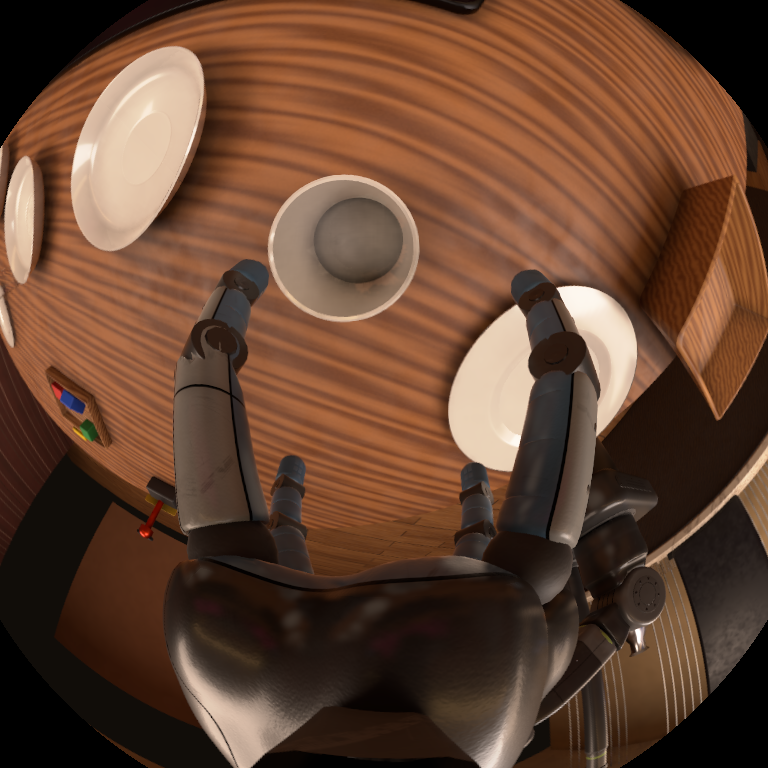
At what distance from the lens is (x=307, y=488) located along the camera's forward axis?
39.6cm

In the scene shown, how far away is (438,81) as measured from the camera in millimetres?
116

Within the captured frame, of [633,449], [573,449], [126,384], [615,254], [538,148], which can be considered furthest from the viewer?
[633,449]

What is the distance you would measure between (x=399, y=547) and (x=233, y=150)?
2.704 metres

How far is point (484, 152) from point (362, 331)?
197 millimetres

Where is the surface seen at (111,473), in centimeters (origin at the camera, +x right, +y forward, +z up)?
(-355.3, 211.6, -116.7)

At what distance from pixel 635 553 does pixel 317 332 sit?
0.594 m

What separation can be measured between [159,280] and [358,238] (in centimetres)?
23.0

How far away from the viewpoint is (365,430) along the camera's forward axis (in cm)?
31.9

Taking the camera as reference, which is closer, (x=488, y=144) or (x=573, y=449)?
(x=573, y=449)

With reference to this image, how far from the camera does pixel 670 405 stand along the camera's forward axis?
0.929 metres

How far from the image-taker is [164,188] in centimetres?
14.7

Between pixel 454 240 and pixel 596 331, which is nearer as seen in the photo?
pixel 454 240

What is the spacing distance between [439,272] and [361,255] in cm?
6.7

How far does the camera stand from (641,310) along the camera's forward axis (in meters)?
0.210

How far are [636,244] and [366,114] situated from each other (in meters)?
0.291

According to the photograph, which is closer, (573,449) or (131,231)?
(573,449)

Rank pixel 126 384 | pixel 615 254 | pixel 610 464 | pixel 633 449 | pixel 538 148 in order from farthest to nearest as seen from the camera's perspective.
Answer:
pixel 633 449
pixel 610 464
pixel 126 384
pixel 615 254
pixel 538 148

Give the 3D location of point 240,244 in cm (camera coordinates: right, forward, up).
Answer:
(-13.1, 20.1, 12.7)

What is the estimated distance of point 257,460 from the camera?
0.365 m

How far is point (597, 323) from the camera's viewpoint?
215 millimetres

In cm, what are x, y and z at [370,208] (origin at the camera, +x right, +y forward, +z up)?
(-1.0, 17.9, 13.5)

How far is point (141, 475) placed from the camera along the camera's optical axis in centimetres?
45.6
